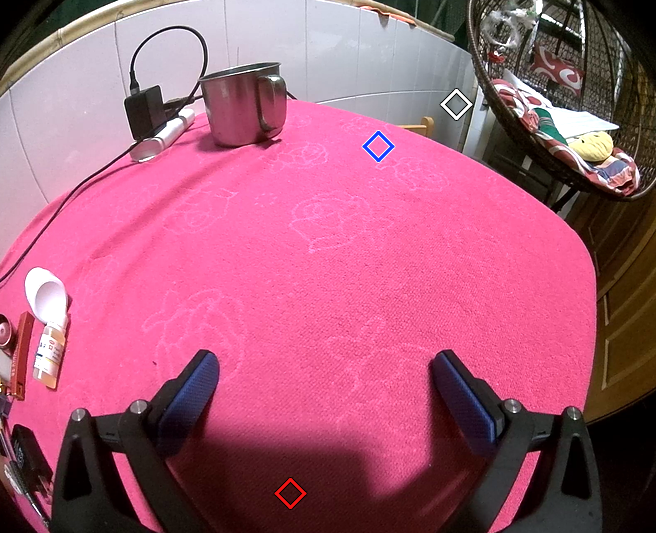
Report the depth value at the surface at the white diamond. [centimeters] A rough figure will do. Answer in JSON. {"answer_cm": 117}
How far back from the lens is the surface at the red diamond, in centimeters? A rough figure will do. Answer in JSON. {"answer_cm": 7}
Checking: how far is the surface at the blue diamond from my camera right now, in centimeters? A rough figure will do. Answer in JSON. {"answer_cm": 25}
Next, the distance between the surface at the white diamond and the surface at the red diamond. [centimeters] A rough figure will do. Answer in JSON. {"answer_cm": 173}
